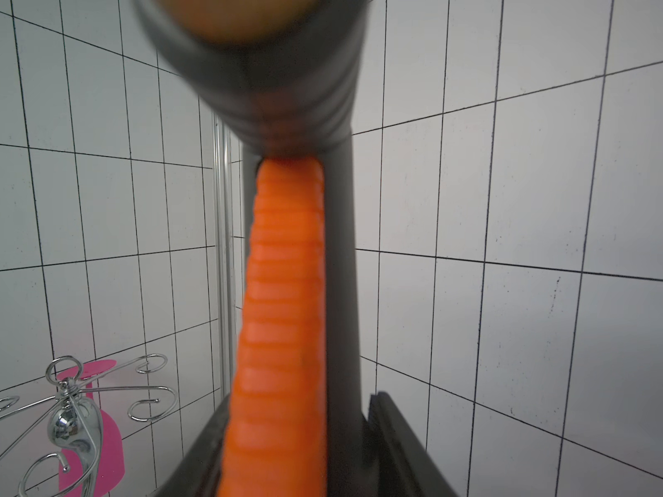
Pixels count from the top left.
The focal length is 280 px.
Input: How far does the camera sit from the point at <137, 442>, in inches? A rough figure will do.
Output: 21 in, roughly.
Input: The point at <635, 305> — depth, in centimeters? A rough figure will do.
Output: Estimated at 26 cm.
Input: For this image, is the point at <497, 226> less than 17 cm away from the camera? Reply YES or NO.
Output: NO.
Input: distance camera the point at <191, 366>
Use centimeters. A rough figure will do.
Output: Estimated at 62 cm.
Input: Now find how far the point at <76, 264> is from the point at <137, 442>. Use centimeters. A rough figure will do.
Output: Roughly 36 cm in a straight line.
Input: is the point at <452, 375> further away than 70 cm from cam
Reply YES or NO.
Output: NO.
